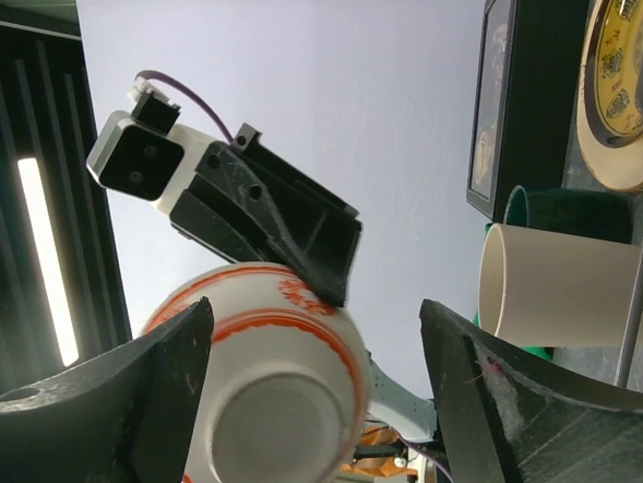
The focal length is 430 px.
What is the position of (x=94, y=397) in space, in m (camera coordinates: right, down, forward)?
(-0.039, 0.026, 0.071)

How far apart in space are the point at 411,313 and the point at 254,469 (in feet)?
2.980

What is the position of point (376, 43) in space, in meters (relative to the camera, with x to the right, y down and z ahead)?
(0.108, -0.392, 0.848)

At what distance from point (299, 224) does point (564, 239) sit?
0.178 metres

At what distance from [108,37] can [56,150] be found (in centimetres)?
162.2

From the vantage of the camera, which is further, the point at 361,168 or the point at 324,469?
the point at 361,168

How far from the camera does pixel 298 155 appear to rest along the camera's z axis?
0.955m

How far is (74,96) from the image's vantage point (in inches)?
91.77

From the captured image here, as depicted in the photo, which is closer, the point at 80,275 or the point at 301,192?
the point at 301,192

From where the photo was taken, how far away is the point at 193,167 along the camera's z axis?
0.266m

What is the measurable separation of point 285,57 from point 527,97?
540mm

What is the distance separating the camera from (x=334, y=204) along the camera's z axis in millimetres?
255

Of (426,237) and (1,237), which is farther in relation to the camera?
(1,237)

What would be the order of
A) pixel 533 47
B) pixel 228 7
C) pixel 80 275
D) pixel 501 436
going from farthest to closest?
pixel 80 275 → pixel 228 7 → pixel 533 47 → pixel 501 436

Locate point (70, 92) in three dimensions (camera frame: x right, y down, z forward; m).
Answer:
(-1.360, -0.807, 2.306)

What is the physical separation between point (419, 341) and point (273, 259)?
2.982 feet

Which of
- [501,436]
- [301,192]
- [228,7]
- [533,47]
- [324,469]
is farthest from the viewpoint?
[228,7]

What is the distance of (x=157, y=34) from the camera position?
3.019ft

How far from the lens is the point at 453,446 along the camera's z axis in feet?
0.369

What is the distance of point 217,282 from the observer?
0.183m

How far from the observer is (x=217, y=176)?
0.239 meters

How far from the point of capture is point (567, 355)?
47.3 centimetres

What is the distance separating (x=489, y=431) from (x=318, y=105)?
0.886 m
